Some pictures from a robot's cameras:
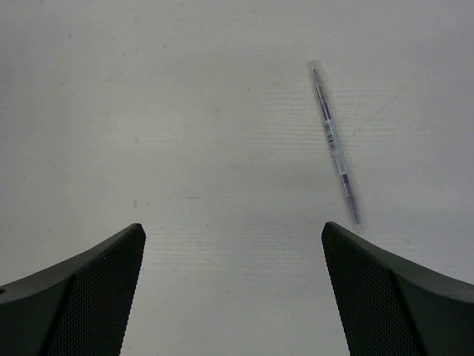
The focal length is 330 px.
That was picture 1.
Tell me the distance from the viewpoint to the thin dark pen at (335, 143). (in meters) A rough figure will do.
roughly 0.29 meters
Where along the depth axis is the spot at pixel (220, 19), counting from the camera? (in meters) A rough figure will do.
roughly 0.30 meters
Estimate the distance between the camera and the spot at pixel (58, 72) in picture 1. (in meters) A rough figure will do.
roughly 0.34 meters
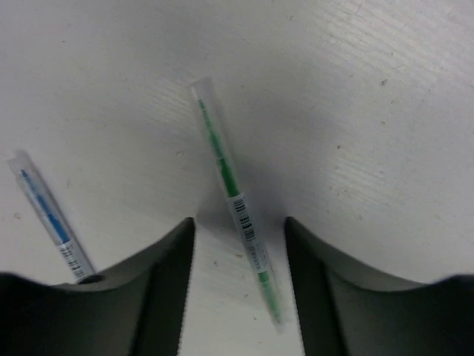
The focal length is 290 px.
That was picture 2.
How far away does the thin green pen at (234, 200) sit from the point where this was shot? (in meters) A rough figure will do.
roughly 0.15 meters
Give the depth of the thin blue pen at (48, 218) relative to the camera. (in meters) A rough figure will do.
roughly 0.16 meters
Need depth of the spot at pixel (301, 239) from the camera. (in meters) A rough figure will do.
roughly 0.11 meters
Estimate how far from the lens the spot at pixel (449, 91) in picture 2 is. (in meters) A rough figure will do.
roughly 0.11 meters
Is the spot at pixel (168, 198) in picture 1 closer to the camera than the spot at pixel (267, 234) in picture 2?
no
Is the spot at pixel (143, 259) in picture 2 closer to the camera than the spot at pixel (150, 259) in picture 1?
yes
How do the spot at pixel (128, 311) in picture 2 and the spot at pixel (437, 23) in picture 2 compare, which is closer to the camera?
the spot at pixel (128, 311) in picture 2
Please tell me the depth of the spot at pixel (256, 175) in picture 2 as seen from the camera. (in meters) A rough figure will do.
roughly 0.14 meters
